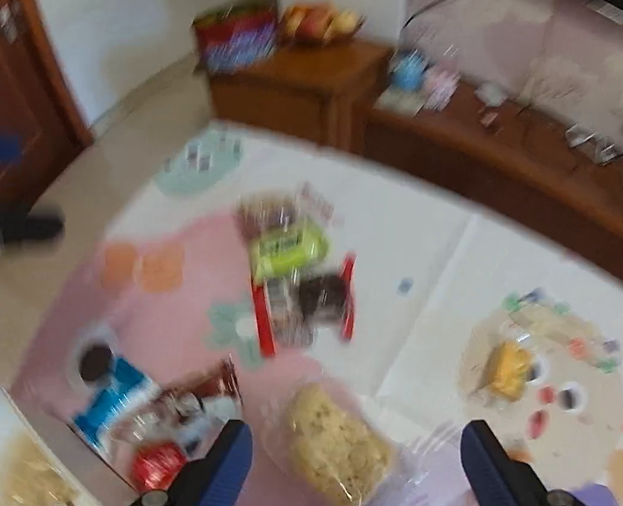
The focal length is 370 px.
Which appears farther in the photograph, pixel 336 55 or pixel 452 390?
pixel 336 55

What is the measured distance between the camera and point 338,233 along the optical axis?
332 mm

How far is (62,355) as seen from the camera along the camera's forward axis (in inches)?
11.21

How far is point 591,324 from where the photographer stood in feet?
0.852

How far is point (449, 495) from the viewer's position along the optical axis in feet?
0.641

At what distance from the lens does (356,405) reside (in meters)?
0.241

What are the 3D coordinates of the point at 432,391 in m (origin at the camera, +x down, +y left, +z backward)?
(0.099, -0.087, -0.241)

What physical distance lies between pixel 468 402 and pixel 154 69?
2.309 m

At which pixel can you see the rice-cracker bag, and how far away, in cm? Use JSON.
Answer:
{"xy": [337, 459], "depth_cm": 19.5}

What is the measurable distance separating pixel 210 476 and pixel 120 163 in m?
1.766

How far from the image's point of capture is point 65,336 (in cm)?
29.6

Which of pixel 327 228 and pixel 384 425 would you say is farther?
pixel 327 228

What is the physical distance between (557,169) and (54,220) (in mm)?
1040

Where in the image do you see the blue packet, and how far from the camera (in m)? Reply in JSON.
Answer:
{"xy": [111, 402], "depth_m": 0.236}

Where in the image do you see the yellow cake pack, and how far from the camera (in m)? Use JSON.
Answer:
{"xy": [508, 366], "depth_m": 0.229}

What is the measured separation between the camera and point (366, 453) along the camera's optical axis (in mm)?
196

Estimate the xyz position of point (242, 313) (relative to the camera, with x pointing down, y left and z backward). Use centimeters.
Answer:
(4.7, 5.6, -29.3)

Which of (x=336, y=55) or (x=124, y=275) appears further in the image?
(x=336, y=55)

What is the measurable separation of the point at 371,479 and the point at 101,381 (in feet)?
0.775

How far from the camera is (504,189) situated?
0.897m
